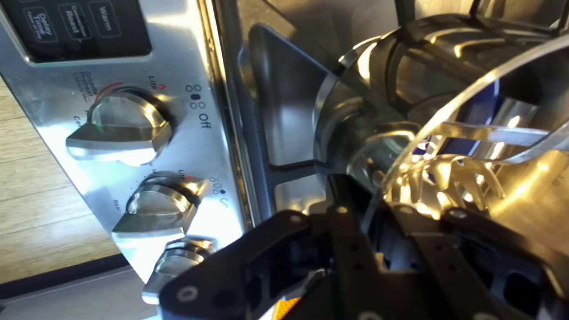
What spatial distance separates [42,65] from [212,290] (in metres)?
0.204

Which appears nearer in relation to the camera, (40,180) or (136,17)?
(136,17)

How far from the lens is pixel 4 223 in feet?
4.058

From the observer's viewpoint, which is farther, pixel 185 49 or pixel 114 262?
pixel 114 262

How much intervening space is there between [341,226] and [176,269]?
21.5cm

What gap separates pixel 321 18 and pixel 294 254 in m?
0.174

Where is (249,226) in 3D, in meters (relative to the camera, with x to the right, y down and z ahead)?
(-0.032, 0.056, 0.280)

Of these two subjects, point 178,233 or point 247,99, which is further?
point 178,233

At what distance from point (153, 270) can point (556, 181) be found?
306 millimetres

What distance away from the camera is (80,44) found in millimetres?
201

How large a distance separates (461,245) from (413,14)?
0.526ft

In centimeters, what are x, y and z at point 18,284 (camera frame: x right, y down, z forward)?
(-112.1, 51.3, 136.5)

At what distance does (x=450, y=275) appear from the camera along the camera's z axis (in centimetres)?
8.4

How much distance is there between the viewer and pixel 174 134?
22.5cm

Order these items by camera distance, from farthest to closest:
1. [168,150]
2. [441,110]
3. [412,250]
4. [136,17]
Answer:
1. [168,150]
2. [136,17]
3. [441,110]
4. [412,250]

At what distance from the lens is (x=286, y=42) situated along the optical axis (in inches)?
7.64

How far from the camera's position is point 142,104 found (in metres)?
0.204

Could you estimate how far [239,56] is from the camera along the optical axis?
0.634 ft

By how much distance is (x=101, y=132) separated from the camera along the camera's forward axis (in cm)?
19.7

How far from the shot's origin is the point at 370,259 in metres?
0.091

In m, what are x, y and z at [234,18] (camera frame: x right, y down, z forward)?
(-0.029, -0.079, 0.181)

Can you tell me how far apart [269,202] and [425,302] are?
0.175 metres

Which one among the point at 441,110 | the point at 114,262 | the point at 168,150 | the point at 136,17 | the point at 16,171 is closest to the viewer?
the point at 441,110
